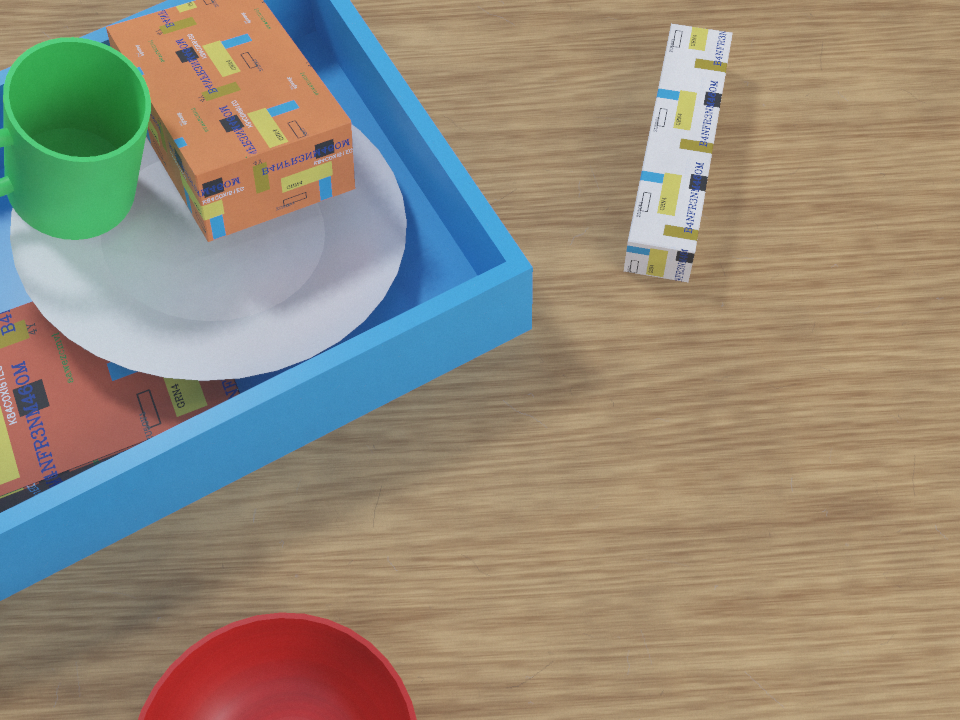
- What depth would a depth sensor at the camera report for pixel [353, 103] in centimeters? Number only.
= 89.3
- Depth reading at pixel [110, 334] in centimeters? Number only.
= 75.5
- Tell me how far into the scene the box @ [678, 154] sits, measured from the camera. I need it in centimeters. Number only.
= 82.3
